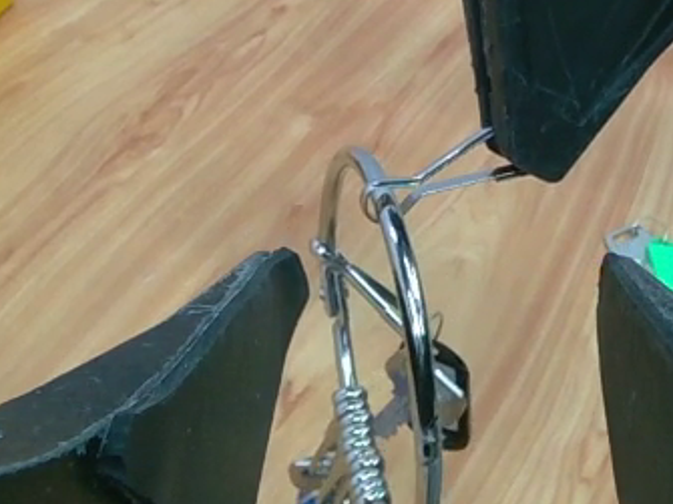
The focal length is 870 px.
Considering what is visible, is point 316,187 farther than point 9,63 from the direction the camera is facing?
No

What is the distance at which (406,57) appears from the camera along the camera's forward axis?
0.55 metres

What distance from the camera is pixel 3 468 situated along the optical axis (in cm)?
6.5

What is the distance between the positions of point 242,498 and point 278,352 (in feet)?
0.09

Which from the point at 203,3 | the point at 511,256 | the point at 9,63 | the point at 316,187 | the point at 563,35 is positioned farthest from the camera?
the point at 203,3

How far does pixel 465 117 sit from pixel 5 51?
283 mm

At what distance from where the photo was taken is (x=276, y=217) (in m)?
0.46

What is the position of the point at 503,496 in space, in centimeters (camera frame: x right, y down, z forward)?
(6.9, 10.0, 36.1)

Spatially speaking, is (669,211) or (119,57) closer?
(669,211)

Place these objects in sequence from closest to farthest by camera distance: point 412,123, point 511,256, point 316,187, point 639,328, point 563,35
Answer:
point 639,328
point 563,35
point 511,256
point 316,187
point 412,123

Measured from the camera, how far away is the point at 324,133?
500 mm

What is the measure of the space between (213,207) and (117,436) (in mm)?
390

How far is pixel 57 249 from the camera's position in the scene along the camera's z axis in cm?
44.7

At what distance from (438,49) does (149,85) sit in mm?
181

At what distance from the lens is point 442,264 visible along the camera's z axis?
43.9 centimetres

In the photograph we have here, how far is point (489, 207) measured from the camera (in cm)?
46.4

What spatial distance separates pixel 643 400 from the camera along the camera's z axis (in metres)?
0.11

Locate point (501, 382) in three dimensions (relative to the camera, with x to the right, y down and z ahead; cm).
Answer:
(7.5, 5.9, 39.5)

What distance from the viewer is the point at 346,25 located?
56.8 cm

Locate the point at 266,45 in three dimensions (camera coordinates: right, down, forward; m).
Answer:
(-0.044, -0.132, 0.555)

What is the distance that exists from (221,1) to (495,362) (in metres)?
0.32

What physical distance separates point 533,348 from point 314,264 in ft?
0.38

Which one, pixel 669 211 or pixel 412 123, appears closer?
pixel 669 211
